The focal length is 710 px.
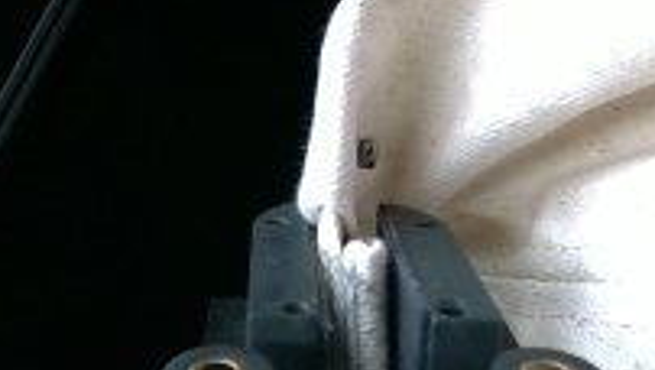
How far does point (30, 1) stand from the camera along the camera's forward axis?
107.1 centimetres

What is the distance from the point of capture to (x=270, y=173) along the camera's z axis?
1272 mm

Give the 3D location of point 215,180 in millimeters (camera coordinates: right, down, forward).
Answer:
(-197, -8, 1230)

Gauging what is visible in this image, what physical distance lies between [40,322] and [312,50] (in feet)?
2.183

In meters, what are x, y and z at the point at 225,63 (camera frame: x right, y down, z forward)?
(-0.177, -0.208, 1.217)

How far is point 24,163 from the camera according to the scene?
42.94 inches

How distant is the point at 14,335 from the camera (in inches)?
43.59

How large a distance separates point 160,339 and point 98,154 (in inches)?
13.39

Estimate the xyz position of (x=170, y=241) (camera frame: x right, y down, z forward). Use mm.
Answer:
(-273, 99, 1205)

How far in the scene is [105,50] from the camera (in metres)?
1.129

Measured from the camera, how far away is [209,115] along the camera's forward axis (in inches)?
47.77

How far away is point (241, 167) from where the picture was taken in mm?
1247

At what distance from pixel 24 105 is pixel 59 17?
0.484 feet

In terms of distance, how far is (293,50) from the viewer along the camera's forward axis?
1267mm

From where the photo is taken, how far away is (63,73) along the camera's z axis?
1.104m
